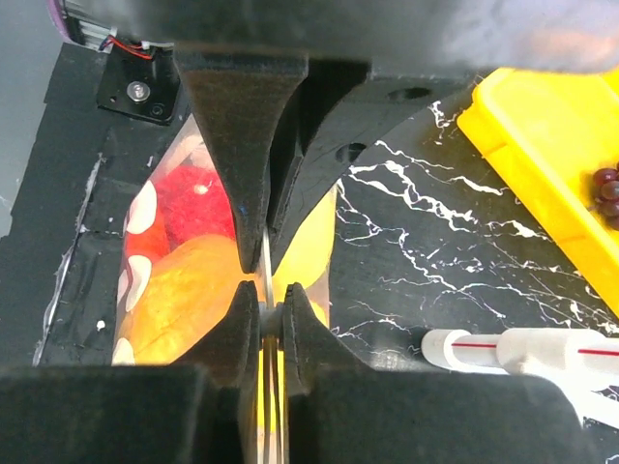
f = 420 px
Input: When you look at this picture and think about how far things are from the camera, which would you say is nearer, the surface at (157, 157) or the surface at (450, 83)?
Output: The surface at (450, 83).
Input: Estimate how far the surface at (450, 83) lies from the surface at (341, 146) in the physical scene. Measure in centimetres.
Output: 3.4cm.
Input: The surface at (307, 104) or the surface at (10, 324): which one is nearer the camera?
Output: The surface at (307, 104).
Input: Can you tell how far the surface at (341, 146) is from the camera in centimetres?
Output: 10.9cm.
